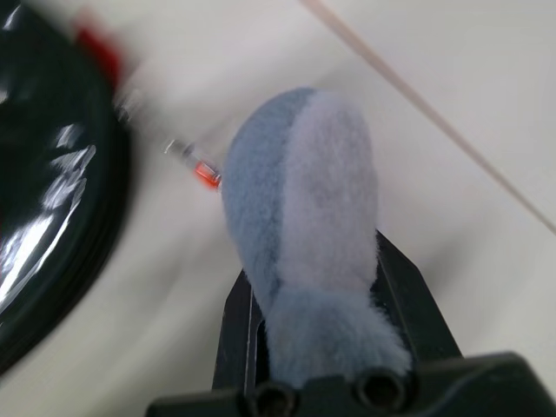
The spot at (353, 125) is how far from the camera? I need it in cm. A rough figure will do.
7
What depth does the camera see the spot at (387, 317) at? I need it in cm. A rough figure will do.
6
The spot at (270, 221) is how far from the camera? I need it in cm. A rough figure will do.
6
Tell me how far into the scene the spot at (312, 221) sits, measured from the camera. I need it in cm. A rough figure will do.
6
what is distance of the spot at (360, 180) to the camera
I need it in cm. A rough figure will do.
7
